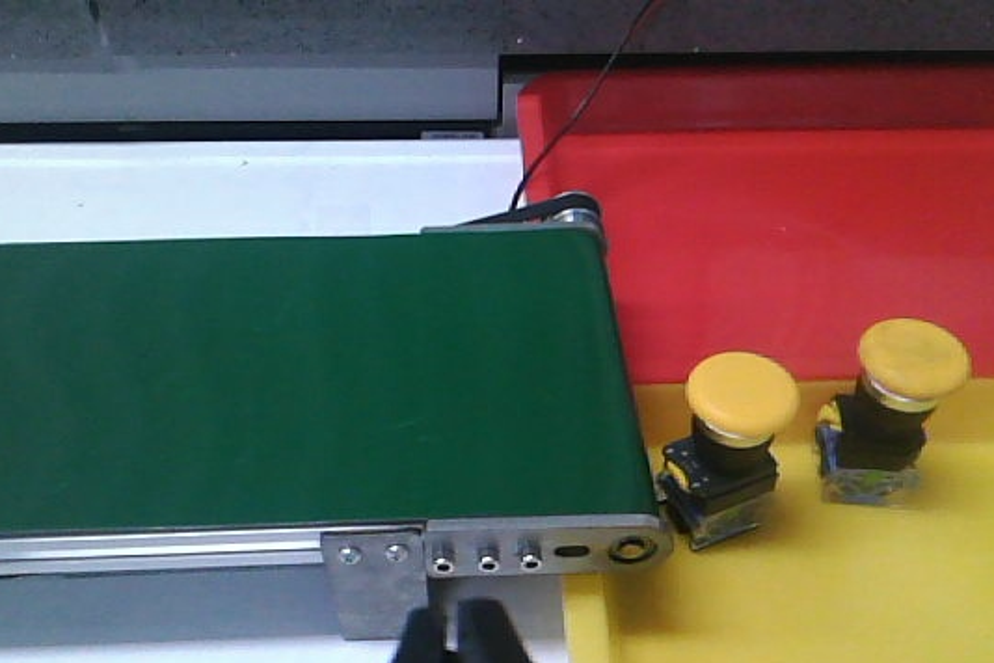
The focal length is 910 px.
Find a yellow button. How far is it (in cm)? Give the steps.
Position in the image: (741, 392)
Endpoints: (687, 396), (797, 396)
Apparent span = 797 - 687 = 110 px
Physical span ≈ 3.7 cm
Distance from the camera = focal length * physical span / apparent span = 910 * 3.7 / 110 = 30.6 cm
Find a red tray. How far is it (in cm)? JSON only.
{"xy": [790, 205], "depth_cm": 51.1}
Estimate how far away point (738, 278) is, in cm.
47.2
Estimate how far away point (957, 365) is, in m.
0.32
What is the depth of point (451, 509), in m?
0.30
